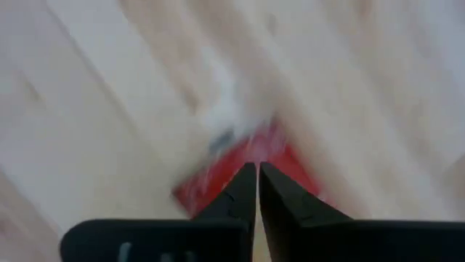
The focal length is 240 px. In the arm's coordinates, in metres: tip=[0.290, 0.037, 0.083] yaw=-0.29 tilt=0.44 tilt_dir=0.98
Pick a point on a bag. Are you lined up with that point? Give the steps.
Bag: at (217, 181)
Where the gripper would land: (233, 160)
Error right in the image ≈ -0.012 m
Error up in the image ≈ -0.016 m
Image right, in the arm's axes = (cos(yaw), sin(yaw)) = (cos(-0.29), sin(-0.29)) = (0.958, -0.286)
Image up, in the arm's axes = (-sin(yaw), cos(yaw)) = (0.286, 0.958)
Move = error right · image right + error up · image up = -0.012 · (0.958, -0.286) + (-0.016) · (0.286, 0.958) = (-0.016, -0.012) m
New position = tip + move = (0.290, 0.037) + (-0.016, -0.012) = (0.274, 0.025) m
Length of the move = √((-0.016)² + (-0.012)²) = 0.02000 m
Lined up (within 0.02 m)? 0.02000 ≥ 0.02, so no
